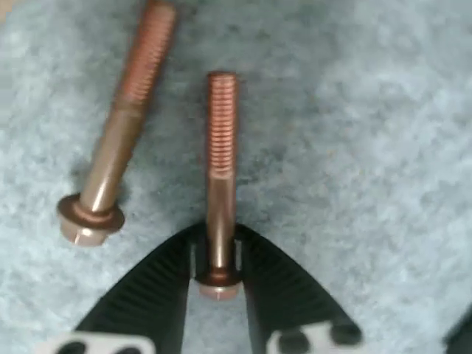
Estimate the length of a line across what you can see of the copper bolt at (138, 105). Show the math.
True span ~ 7.1 cm
Opposite edges: (77, 243), (174, 24)
Span in the image = sqrt((174 - 77)**2 + (243 - 24)**2) = 240 px
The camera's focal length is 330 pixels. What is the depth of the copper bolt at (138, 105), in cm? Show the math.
Distance from the camera = focal length * true span / span in the image = 330 * 7.1 / 240 = 9.8 cm
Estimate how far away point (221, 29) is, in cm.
9.3
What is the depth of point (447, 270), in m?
0.132
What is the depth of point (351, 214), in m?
0.120
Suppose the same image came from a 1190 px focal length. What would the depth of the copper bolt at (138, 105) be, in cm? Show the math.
Distance from the camera = focal length * true span / span in the image = 1190 * 7.1 / 240 = 35.2 cm
